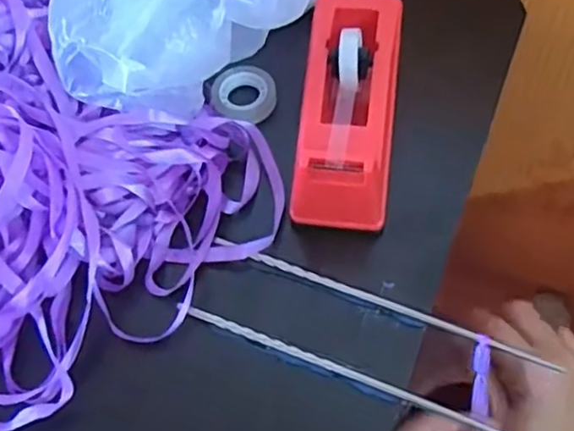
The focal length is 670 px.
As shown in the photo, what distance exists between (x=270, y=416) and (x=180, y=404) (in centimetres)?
5.4

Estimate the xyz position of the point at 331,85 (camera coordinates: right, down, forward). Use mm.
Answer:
(28, -82, 424)

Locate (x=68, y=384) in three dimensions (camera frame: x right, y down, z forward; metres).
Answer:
(-0.126, 0.097, 0.391)

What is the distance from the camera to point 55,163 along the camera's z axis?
0.41m

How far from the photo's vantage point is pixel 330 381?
39.4 centimetres

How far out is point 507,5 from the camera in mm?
532

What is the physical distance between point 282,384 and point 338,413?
36mm

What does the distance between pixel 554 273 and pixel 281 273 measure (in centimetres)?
60.4

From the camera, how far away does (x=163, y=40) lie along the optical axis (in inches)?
15.04

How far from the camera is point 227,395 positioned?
0.40 m

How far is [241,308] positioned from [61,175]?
0.448 ft

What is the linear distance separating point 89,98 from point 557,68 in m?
0.44

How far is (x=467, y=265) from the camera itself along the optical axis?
0.94 m

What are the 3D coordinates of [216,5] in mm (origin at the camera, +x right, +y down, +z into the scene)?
(-41, -122, 386)

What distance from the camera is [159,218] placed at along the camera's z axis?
43.5 cm

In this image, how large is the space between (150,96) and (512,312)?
0.918ft

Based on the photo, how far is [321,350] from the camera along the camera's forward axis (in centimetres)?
40.2

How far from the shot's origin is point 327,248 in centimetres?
44.4
